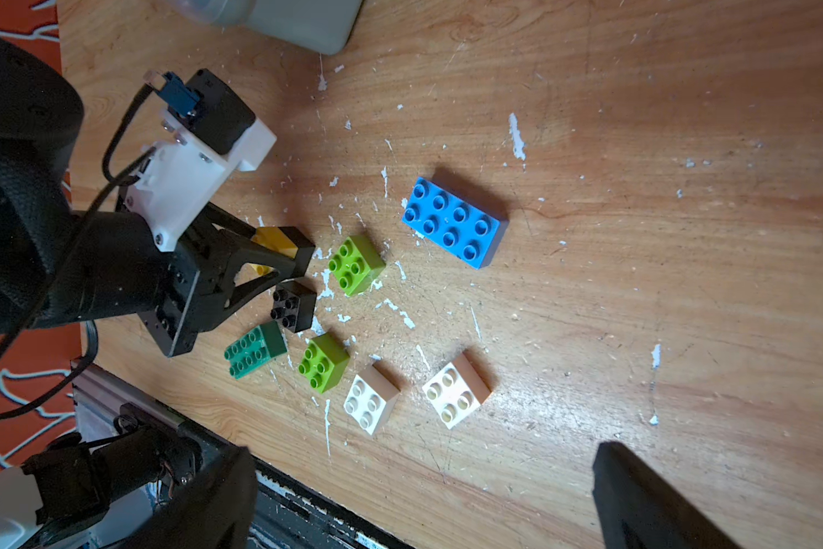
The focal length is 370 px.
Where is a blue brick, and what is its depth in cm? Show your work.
Pixel: (451, 222)
Opposite edges: (409, 201), (496, 247)
Size in pixels = sqrt((496 - 409)**2 + (247 - 201)**2) = 98 px
Real size ~ 6.6 cm
Depth = focal length * real size / size in pixels = 370 * 6.6 / 98 = 24.9 cm
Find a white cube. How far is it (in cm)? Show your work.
Pixel: (454, 390)
Opposite edges: (434, 407), (477, 375)
Size in pixels = sqrt((477 - 434)**2 + (407 - 375)**2) = 54 px
Real size ~ 3.6 cm
Depth = focal length * real size / size in pixels = 370 * 3.6 / 54 = 24.7 cm
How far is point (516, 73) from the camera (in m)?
0.23
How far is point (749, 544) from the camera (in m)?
0.19
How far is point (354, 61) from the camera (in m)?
0.29
